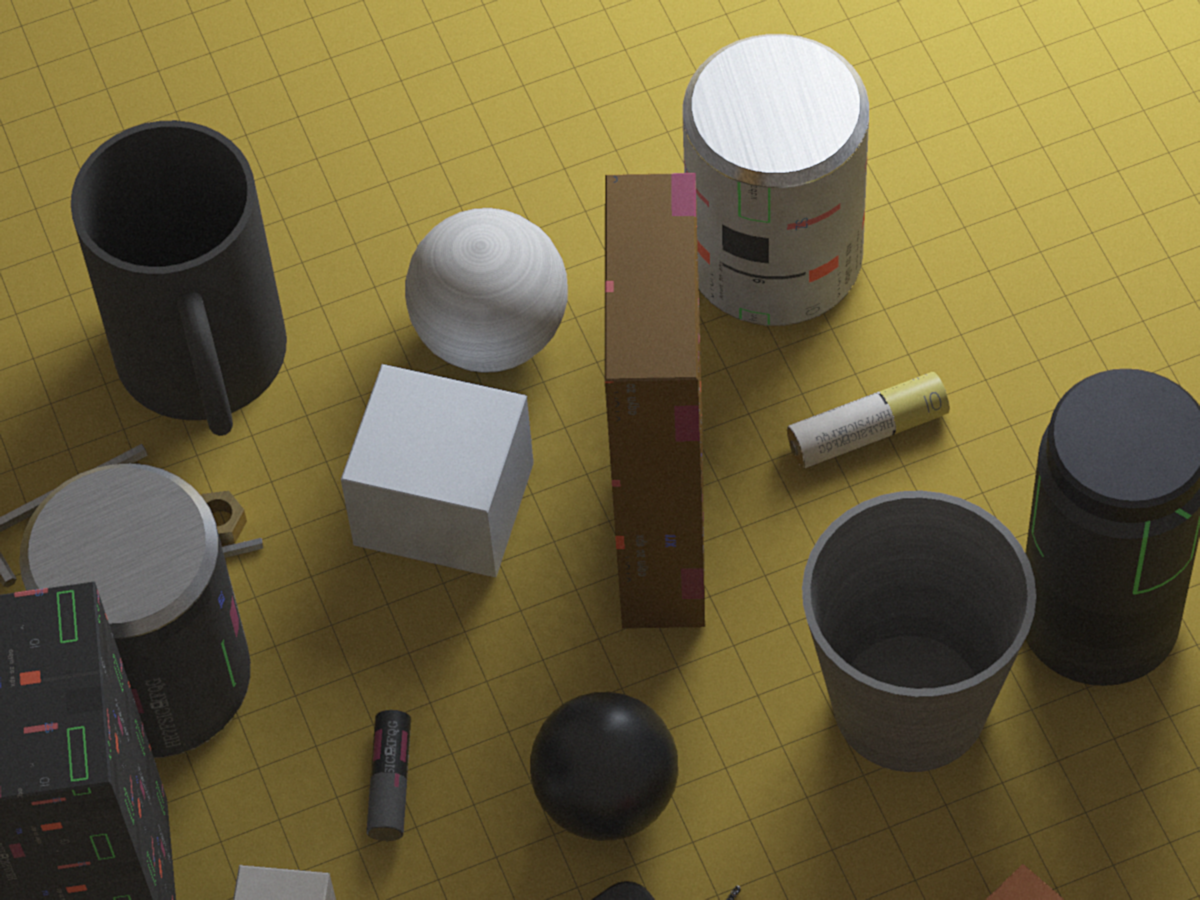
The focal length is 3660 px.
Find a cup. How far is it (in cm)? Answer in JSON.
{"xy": [916, 623], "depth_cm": 143.7}
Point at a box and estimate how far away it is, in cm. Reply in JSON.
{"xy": [655, 397], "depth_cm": 130.1}
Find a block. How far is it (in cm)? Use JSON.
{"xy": [438, 470], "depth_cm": 143.2}
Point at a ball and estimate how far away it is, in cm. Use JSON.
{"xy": [604, 766], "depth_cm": 136.5}
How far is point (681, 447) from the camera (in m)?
1.331
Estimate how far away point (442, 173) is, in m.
1.569
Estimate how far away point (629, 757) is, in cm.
136.7
